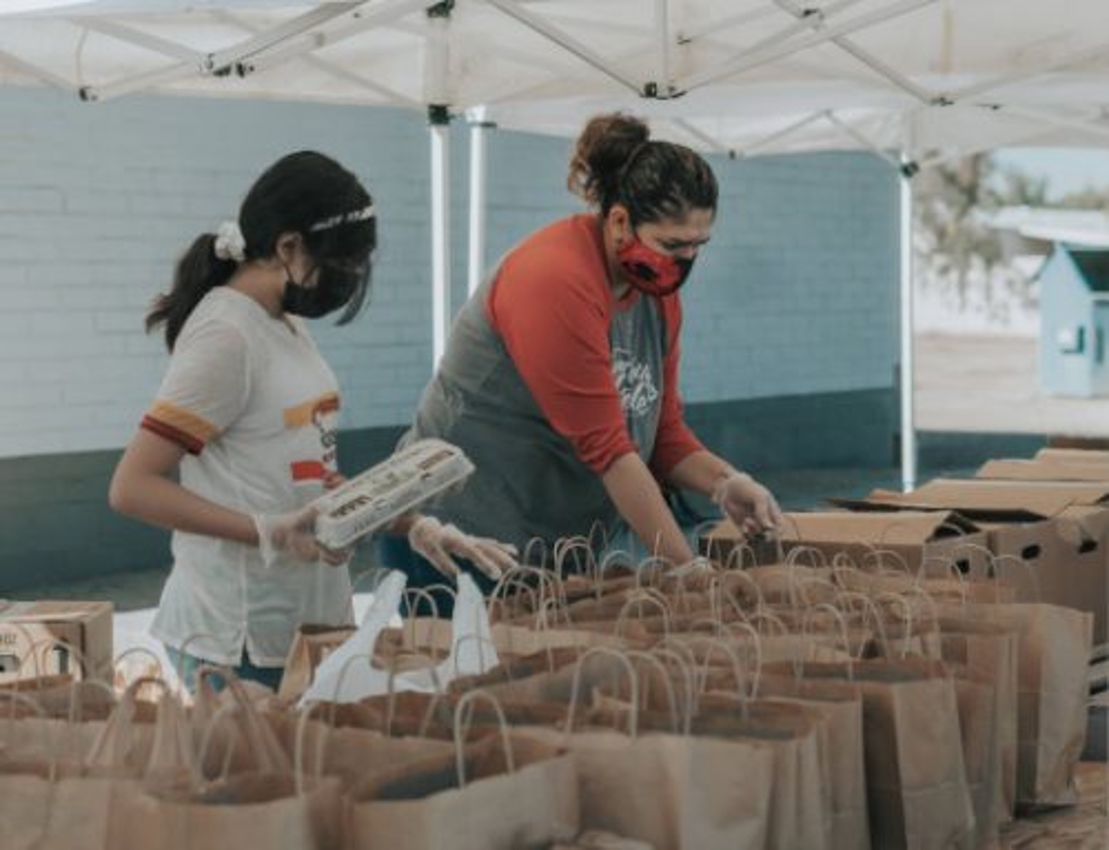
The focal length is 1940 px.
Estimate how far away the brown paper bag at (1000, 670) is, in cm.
252.7
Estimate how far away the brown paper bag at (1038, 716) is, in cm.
269.7
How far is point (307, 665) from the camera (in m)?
2.641
